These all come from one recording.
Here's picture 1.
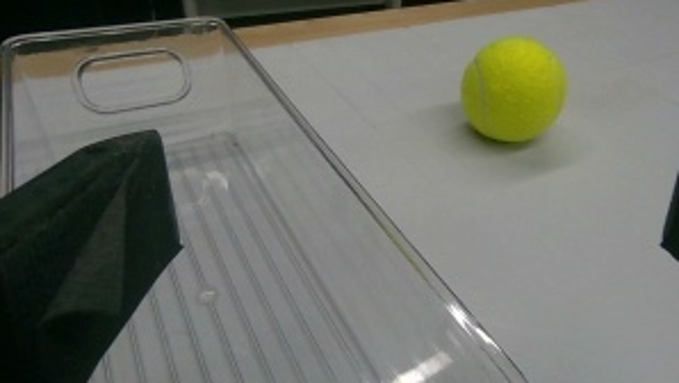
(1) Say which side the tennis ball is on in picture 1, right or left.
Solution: right
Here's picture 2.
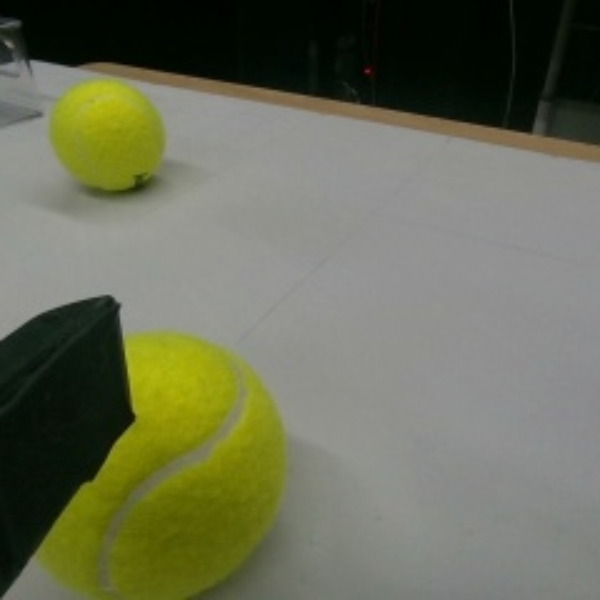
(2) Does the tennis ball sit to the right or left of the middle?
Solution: left
